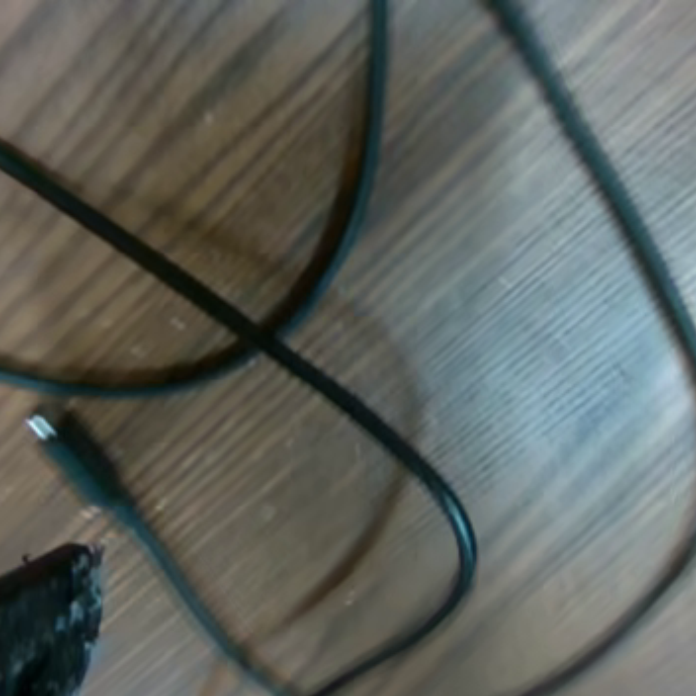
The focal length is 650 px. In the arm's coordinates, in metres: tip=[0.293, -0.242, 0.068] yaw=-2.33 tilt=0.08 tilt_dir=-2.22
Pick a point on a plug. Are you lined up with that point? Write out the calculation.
Plug: pixel (74, 457)
Spot straight below the gripper: (392, 358)
Offset right in the picture ≈ -0.084 m
Offset up in the picture ≈ -0.026 m
Picture right, in the arm's axes = (cos(yaw), sin(yaw)) = (cos(-2.33), sin(-2.33)) = (-0.688, -0.725)
Picture up, in the arm's axes = (-sin(yaw), cos(yaw)) = (0.725, -0.688)
Move = offset right · picture right + offset up · picture up = -0.084 · (-0.688, -0.725) + (-0.026) · (0.725, -0.688) = (0.039, 0.079) m
Goal = tip + move = (0.293, -0.242) + (0.039, 0.079) = (0.332, -0.163) m
Length of the move = √(0.039² + 0.079²) = 0.088 m
Lined up (within 0.02 m)? 0.088 ≥ 0.02, so no
